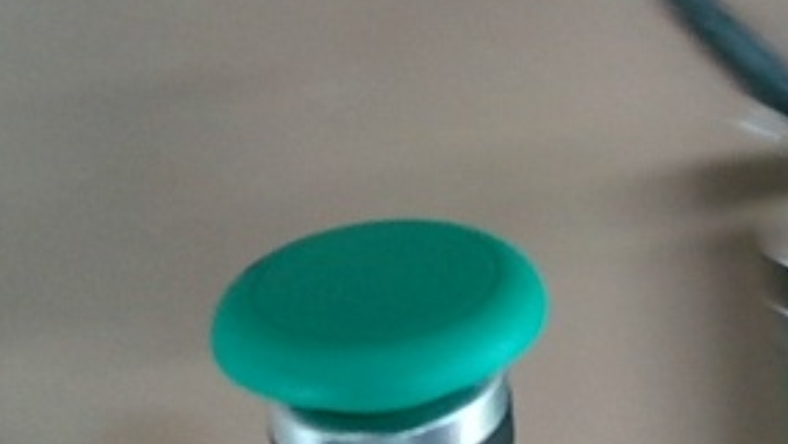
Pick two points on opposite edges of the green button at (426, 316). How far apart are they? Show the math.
Actual size: about 3.8 cm
Edge pixels: (215, 316), (542, 316)
Size in pixels = 542 - 215 = 327 px
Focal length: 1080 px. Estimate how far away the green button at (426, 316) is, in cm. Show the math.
Depth = focal length * actual size / size in pixels = 1080 * 3.8 / 327 = 12.6 cm
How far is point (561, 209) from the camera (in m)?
0.285
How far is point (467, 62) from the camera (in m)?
0.265
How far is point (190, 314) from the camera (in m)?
0.301
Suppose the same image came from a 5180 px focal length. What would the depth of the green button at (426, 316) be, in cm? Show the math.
Depth = focal length * actual size / size in pixels = 5180 * 3.8 / 327 = 60.2 cm
